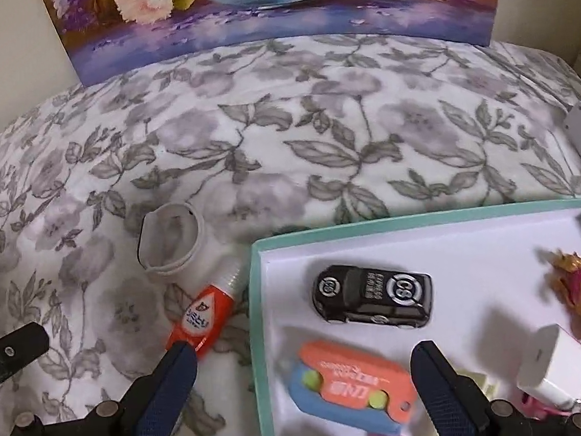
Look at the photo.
After a 90-degree clockwise rotation of the image, is the white smartwatch positioned above or below the white charger?
Above.
Tap the white charger on its right side, camera view. Does the white charger end up closer or farther, relative to the black toy car?
Closer.
If rows were numbered upward starting from the bottom edge, which of the white smartwatch or the white charger would be in a lower-numbered row?
The white charger.
Suppose one were moved onto the camera's line of sight to the other, both keeping their distances. Which of the white charger or the white smartwatch would be blocked?
The white smartwatch.
Is it untrue that the black toy car is not right of the white smartwatch?
Yes.
Measuring in pixels up from the bottom edge of the photo, is the orange glue bottle at (201, 319) at a greater height than the white smartwatch?
No.
